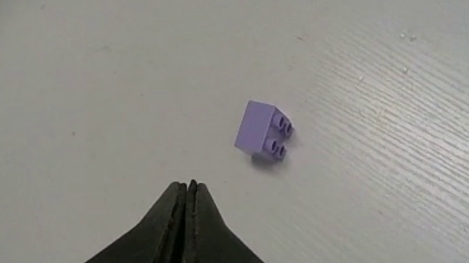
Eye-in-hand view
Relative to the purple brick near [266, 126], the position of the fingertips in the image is lower.
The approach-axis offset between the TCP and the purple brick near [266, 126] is 12 centimetres.
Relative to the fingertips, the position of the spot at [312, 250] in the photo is lower.
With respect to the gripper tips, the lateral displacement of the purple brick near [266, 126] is 4 centimetres to the right.
